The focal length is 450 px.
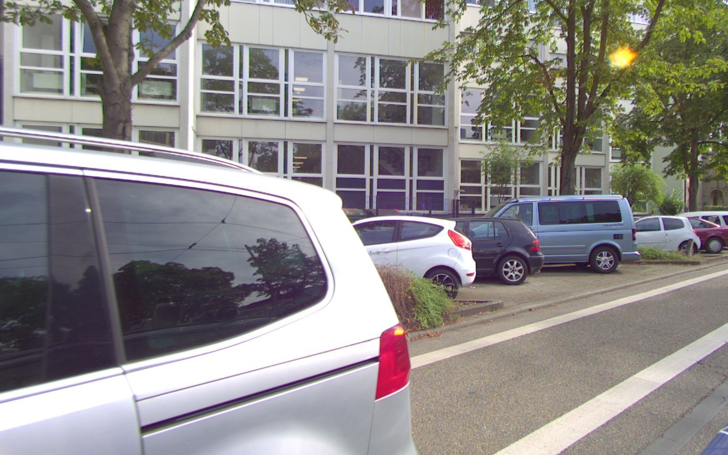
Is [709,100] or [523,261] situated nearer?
[523,261]

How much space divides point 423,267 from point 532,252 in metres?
3.25

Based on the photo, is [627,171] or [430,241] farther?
[627,171]

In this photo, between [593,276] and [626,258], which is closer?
[593,276]

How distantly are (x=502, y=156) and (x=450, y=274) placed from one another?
15.2 meters

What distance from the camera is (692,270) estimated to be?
1195 cm

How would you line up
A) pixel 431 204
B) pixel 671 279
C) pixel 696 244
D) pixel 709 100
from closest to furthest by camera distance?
pixel 671 279 < pixel 696 244 < pixel 431 204 < pixel 709 100

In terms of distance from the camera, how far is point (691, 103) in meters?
19.4

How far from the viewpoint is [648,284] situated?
9514 mm

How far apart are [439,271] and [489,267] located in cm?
260

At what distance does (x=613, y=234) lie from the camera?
11.4 meters

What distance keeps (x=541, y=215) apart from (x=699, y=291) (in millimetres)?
3981

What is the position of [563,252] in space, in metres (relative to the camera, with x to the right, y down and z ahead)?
(5.15, 0.61, 11.59)

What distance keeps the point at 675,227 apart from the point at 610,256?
6345 mm

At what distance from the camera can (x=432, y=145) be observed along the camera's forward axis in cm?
1999

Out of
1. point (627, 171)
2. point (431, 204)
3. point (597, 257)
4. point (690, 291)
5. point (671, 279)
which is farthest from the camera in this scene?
point (627, 171)

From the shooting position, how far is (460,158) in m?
24.3

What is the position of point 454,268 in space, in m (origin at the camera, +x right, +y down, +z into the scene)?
(1.58, 0.67, 7.81)

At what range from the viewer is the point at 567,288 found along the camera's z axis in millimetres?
8760

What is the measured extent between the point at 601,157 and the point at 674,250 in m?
15.9

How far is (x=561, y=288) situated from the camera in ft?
28.9

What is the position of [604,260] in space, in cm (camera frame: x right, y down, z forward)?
(613, 81, 1145)

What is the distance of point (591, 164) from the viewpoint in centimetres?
2795
